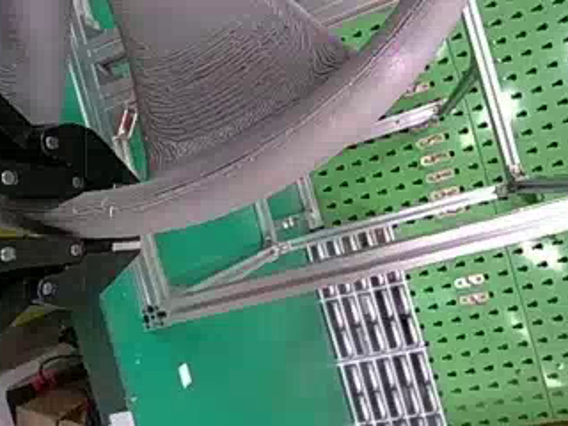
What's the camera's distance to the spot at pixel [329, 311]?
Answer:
Approximately 38.7 in.
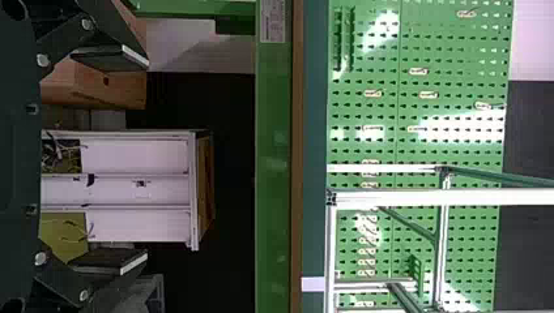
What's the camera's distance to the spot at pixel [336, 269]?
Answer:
Approximately 49.9 in.
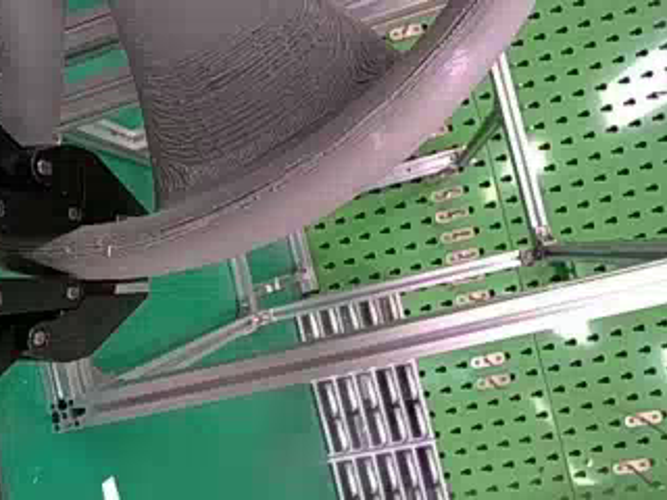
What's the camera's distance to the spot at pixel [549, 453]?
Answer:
Approximately 40.8 in.
